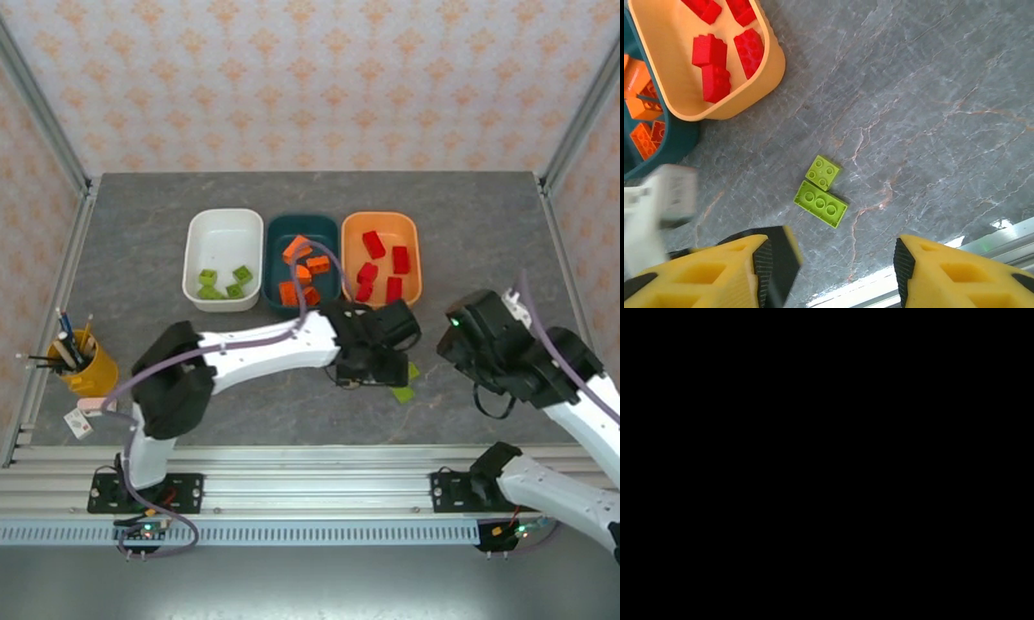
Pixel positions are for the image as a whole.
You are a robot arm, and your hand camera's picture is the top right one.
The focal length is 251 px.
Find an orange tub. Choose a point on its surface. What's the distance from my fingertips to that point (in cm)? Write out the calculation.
Where the fingertips would meet: pixel (832, 246), depth ≈ 9.3 cm
Orange tub: pixel (768, 77), depth ≈ 29.7 cm
Ahead = object depth - fingertip depth = 29.7 - 9.3 = 20.4 cm
Right of the fingertips ≈ -7.5 cm
Down from the fingertips ≈ -12.4 cm
Straight-line distance = sqrt(ahead^2 + right^2 + down^2) = sqrt(20.4^2 + (-7.5)^2 + (-12.4)^2) = 25.0 cm
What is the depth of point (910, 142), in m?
0.288
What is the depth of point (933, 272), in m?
0.064
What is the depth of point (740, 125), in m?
0.356
